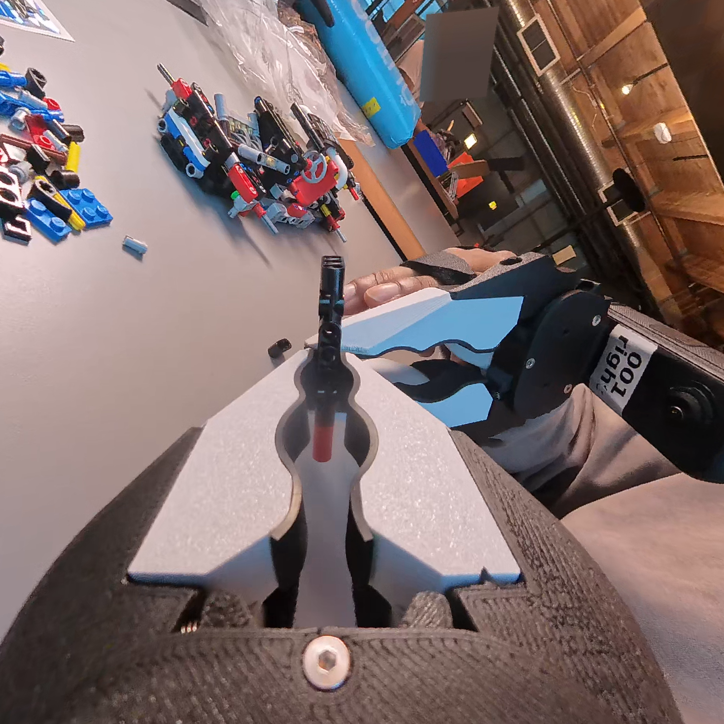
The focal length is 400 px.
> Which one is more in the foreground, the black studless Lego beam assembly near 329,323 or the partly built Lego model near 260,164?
The black studless Lego beam assembly
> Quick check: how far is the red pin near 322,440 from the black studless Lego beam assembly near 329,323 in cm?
4.5 cm
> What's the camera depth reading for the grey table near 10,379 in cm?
11.1 cm
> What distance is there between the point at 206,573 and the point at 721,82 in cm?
491.1 cm
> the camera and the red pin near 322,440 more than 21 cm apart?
No
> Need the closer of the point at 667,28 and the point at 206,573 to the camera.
The point at 206,573
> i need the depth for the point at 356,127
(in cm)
62.4 cm
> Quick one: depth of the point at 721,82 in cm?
350.2 cm
